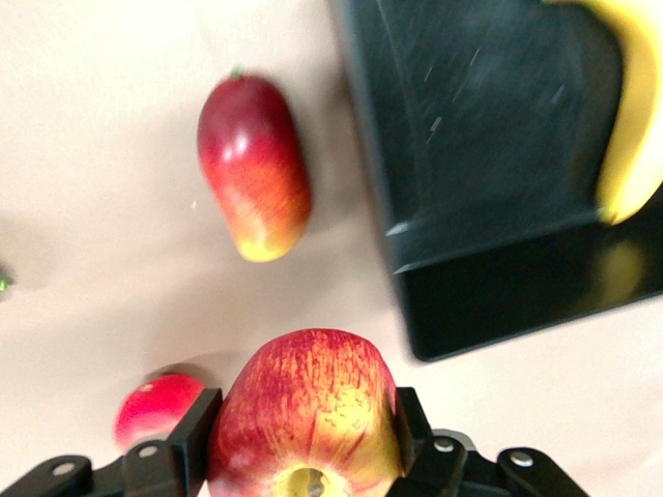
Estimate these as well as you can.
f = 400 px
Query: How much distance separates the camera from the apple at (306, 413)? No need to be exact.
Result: 0.12 m.
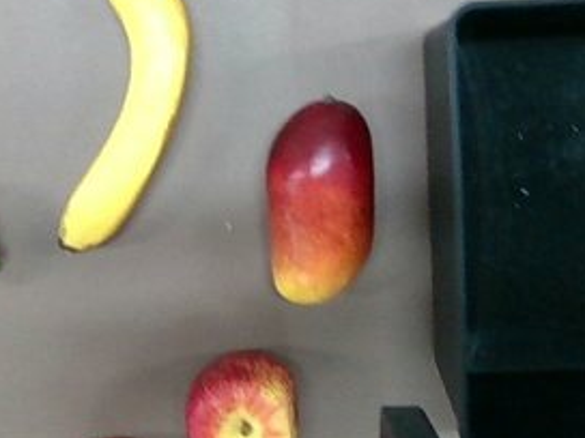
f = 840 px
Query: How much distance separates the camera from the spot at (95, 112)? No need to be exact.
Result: 0.51 m.
